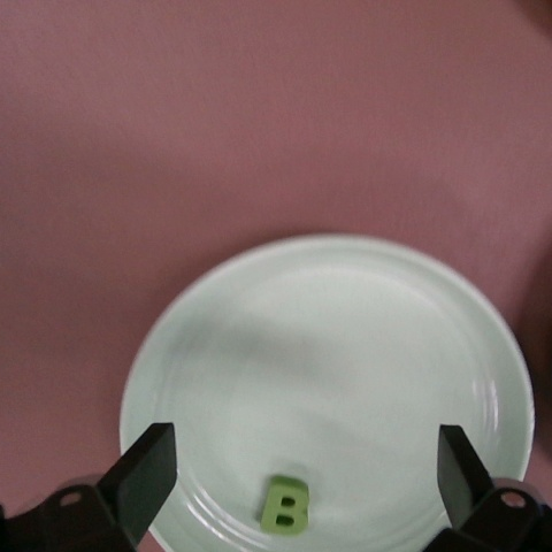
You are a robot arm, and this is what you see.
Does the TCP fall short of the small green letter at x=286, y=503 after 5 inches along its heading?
no
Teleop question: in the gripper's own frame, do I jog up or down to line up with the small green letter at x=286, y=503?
down
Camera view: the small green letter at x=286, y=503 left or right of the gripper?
left
